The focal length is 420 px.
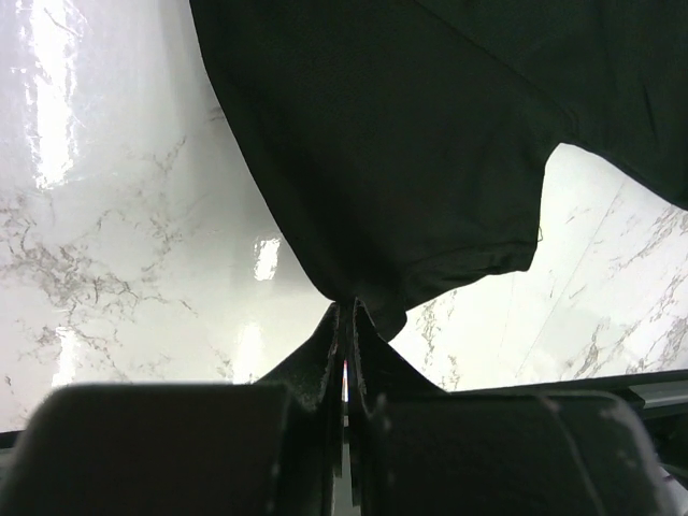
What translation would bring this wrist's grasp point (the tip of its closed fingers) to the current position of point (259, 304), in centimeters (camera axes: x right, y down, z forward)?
(-3.8, 0.1, 3.5)

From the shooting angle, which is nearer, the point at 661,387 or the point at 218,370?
the point at 218,370

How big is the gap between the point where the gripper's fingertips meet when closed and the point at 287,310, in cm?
4.9

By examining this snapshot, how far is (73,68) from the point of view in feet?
0.39

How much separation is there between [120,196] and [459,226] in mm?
141

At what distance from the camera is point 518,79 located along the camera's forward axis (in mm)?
175

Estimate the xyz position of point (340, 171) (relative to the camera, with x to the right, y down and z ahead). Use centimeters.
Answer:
(-0.4, -3.5, 16.8)

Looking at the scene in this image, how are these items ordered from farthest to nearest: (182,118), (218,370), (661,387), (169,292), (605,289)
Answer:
1. (661,387)
2. (605,289)
3. (218,370)
4. (169,292)
5. (182,118)

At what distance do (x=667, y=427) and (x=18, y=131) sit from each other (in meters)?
0.55

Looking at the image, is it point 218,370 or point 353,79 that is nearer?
point 353,79

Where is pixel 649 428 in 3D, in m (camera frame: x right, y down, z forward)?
(0.298, 0.168, 0.414)

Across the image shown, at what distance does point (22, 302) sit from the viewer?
0.482 ft

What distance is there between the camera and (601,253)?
255mm

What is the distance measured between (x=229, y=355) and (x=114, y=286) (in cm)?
5.9

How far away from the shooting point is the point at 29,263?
142 mm

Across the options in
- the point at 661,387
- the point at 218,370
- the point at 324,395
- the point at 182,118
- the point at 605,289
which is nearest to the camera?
the point at 324,395

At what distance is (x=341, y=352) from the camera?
10.0 cm

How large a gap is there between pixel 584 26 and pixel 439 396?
0.654 ft

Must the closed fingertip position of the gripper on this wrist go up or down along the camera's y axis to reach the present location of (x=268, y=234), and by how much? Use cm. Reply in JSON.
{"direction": "up", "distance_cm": 2.9}

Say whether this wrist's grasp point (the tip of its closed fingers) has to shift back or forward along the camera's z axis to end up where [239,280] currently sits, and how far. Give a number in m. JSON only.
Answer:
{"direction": "forward", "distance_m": 0.025}

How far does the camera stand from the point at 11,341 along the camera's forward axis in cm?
15.2

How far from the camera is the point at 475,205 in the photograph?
0.20 metres

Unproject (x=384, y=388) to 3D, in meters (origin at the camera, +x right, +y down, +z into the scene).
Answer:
(0.006, 0.024, 0.077)

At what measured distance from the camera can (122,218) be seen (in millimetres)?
145

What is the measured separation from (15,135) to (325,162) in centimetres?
9.8

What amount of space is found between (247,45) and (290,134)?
0.03 m

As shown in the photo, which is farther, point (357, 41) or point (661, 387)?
point (661, 387)
